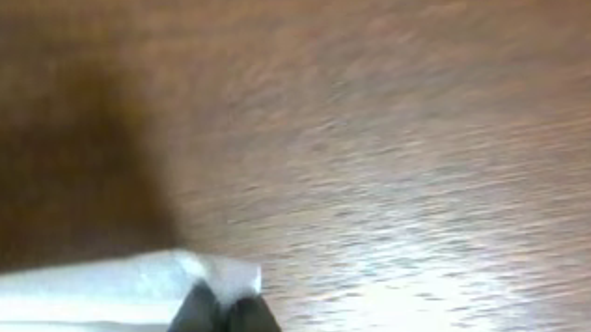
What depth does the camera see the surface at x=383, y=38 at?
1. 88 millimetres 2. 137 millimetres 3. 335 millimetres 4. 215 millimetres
2
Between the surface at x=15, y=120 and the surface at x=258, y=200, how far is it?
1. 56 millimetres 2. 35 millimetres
1
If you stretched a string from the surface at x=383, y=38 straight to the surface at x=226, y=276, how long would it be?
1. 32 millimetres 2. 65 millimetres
2
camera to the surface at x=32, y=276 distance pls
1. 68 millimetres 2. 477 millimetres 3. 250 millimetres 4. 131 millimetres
4
